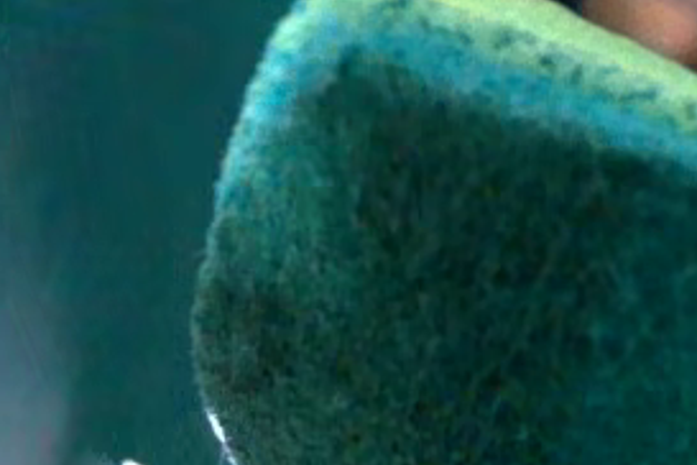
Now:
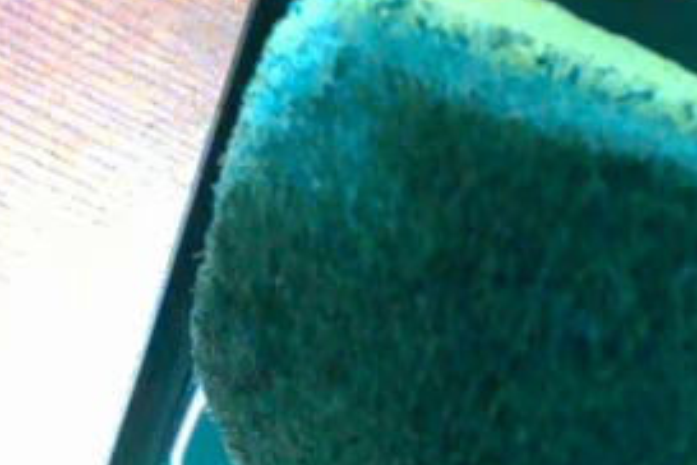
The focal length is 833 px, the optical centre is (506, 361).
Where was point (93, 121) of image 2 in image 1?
out of view
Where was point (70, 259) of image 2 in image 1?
out of view
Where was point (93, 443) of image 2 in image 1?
out of view
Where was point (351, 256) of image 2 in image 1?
moved
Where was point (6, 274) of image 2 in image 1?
out of view
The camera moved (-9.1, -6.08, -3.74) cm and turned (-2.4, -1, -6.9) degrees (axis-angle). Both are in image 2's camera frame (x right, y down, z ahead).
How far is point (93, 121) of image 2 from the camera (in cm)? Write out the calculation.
Same point in image 1: out of view, so can't triangulate
Estimated depth: about 22.5 cm
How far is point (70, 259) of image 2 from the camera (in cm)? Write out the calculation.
Same point in image 1: out of view, so can't triangulate
Estimated depth: about 23.8 cm
